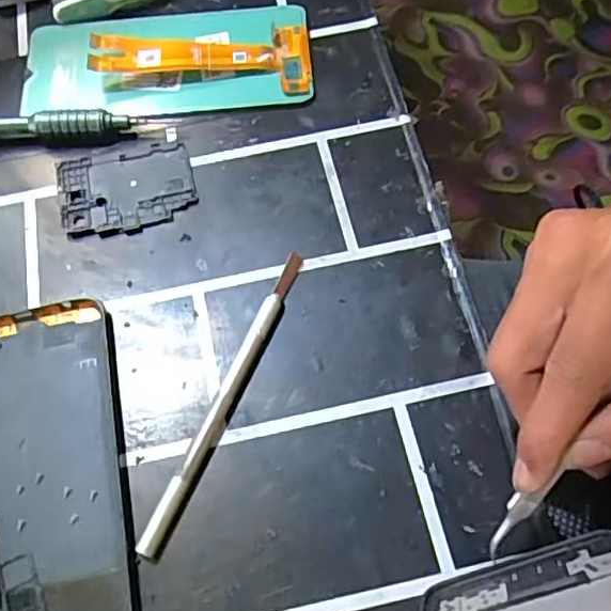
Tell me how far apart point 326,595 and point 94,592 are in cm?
8.8

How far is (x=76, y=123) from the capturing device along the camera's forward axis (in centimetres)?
32.1

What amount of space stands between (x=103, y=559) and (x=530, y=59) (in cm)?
141.2

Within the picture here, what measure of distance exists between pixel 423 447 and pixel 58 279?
182 millimetres

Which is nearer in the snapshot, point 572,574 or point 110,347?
point 572,574

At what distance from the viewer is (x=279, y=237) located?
308 mm

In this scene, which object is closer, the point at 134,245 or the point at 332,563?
the point at 332,563

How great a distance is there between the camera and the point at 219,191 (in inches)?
12.51

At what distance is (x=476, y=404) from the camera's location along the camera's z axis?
10.81 inches

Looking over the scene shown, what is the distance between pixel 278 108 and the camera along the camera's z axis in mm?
338

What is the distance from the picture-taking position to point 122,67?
13.19 inches

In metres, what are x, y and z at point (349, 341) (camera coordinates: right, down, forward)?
(0.019, 0.016, 0.286)

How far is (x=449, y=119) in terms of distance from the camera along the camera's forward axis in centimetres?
130.1

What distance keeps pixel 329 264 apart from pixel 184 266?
6.8 centimetres

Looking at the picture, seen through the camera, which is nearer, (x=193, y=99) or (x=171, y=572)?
(x=171, y=572)

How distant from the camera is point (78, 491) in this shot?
26.2 cm

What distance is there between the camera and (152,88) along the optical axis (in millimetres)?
341

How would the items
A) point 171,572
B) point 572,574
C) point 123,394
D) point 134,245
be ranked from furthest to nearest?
point 134,245 > point 123,394 > point 171,572 > point 572,574

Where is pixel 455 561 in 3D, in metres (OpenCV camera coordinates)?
(0.057, 0.097, 0.252)

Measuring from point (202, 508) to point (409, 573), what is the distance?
83 mm

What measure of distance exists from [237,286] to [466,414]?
115 millimetres

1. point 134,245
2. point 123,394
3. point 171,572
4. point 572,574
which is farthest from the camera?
point 134,245

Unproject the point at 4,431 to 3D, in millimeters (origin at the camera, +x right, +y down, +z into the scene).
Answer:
(-128, 53, 275)
